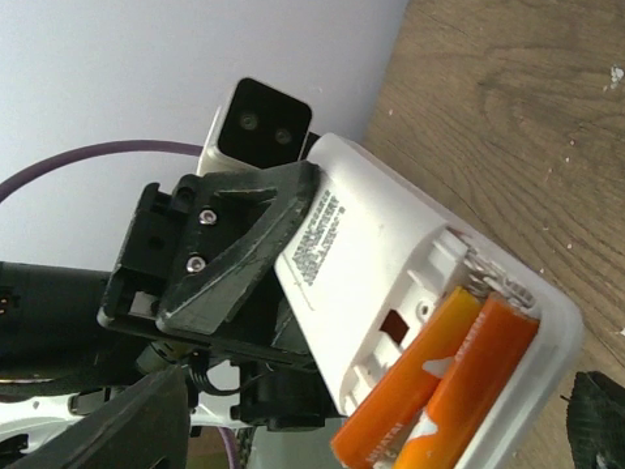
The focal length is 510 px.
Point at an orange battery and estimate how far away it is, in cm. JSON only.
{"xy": [407, 387], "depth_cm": 9.9}
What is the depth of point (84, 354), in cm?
24.5
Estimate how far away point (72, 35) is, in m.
0.561
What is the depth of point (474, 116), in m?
0.463
